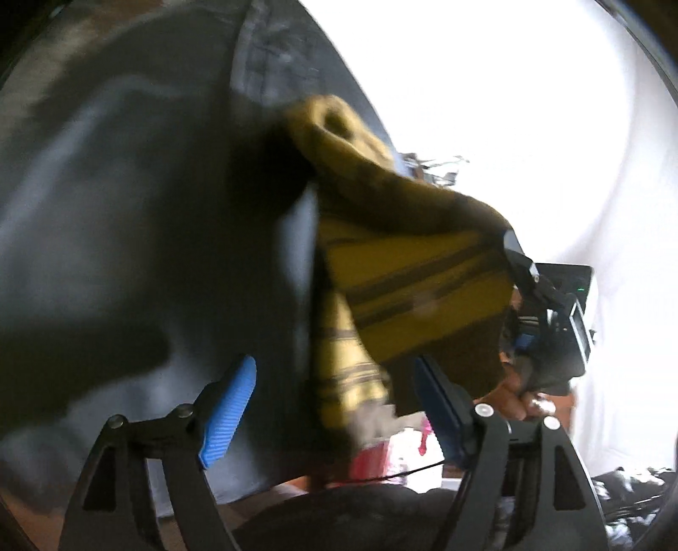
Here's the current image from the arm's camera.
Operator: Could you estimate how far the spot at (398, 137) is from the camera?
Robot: Looks like 1.66 meters.
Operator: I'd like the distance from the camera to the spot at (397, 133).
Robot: I'd estimate 1.63 meters.
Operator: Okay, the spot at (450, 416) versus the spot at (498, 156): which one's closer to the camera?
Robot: The nearer one is the spot at (450, 416).
